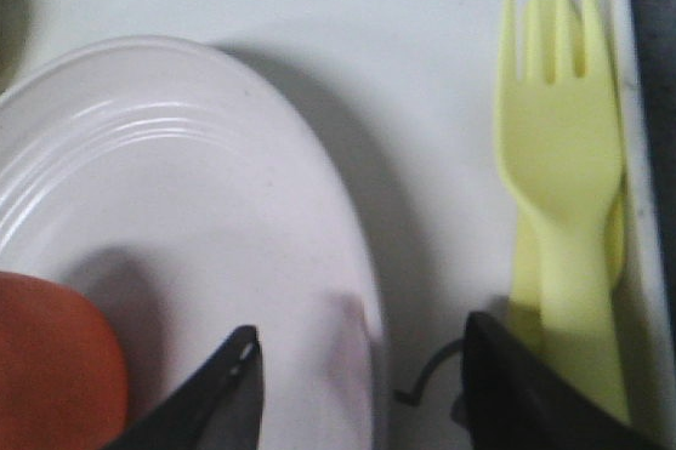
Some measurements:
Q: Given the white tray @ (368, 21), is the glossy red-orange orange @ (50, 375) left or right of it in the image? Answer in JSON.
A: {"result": "left"}
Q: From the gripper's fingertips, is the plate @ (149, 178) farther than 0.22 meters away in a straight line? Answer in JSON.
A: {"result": false}
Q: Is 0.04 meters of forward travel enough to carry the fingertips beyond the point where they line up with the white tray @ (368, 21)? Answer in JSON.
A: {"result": false}
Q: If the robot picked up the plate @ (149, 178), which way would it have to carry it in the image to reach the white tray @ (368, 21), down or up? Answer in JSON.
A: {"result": "up"}
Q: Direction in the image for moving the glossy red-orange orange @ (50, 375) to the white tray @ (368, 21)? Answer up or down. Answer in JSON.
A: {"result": "up"}
